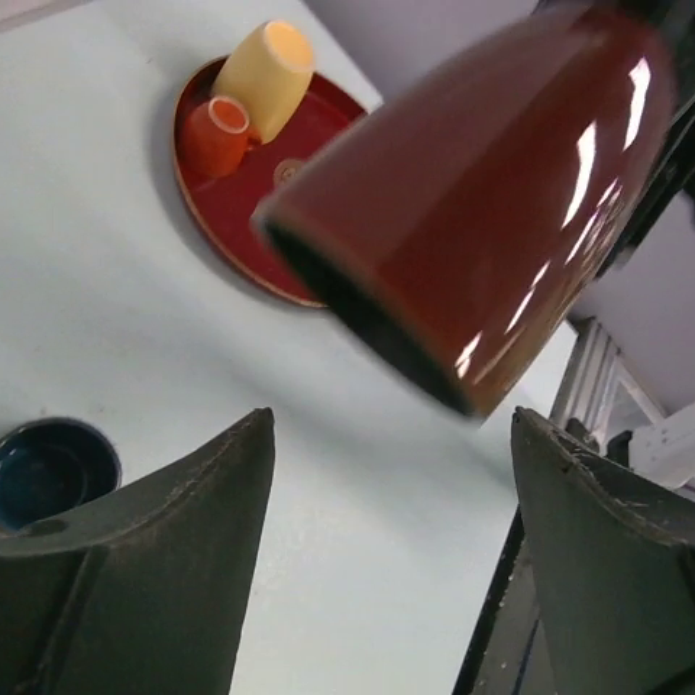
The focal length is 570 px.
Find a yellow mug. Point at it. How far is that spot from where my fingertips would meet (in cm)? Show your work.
Where the fingertips would meet: at (391, 419), depth ~ 14.9 cm
Yellow mug: at (267, 73), depth ~ 52.7 cm
Ahead = object depth - fingertip depth = 52.7 - 14.9 = 37.8 cm
Right of the fingertips ~ -12.2 cm
Down from the fingertips ~ -27.9 cm
Total distance = sqrt(ahead**2 + right**2 + down**2) = sqrt(37.8**2 + (-12.2)**2 + (-27.9)**2) = 48.5 cm
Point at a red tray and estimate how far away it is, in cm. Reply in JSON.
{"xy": [222, 203], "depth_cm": 55.2}
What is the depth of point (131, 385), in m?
0.45
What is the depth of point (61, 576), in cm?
5.5
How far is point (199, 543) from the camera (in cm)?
9.2
